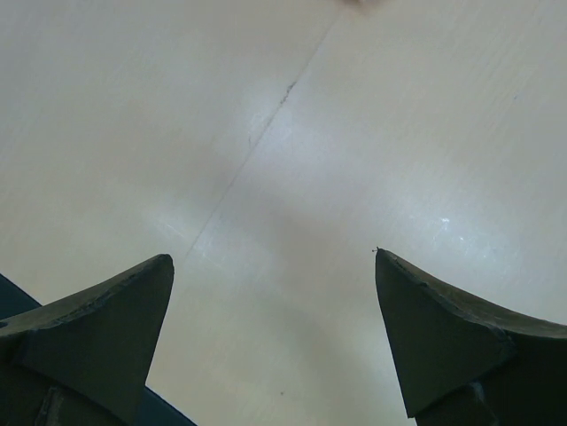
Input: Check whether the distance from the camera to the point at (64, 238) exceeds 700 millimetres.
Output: no
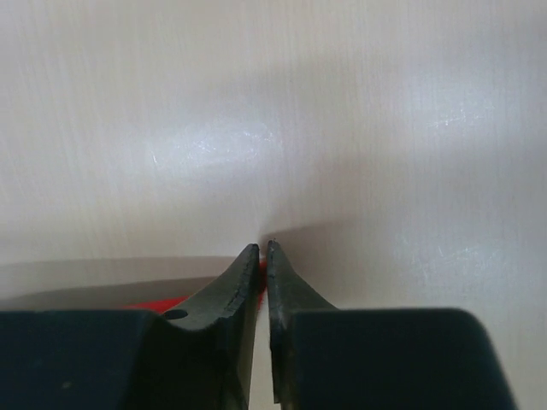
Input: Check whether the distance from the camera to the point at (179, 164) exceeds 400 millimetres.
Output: no
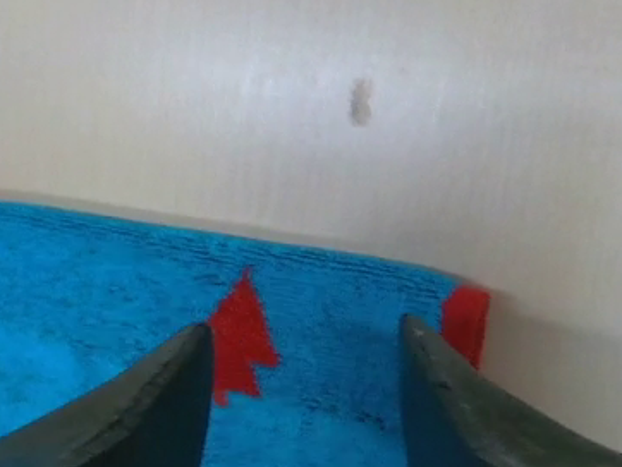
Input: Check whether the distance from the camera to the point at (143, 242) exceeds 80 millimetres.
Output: yes
